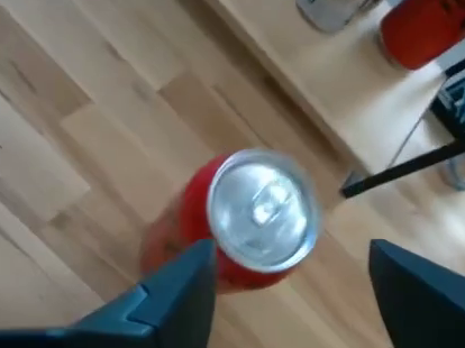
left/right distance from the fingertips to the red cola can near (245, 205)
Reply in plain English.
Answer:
Close to 2.0 cm left.
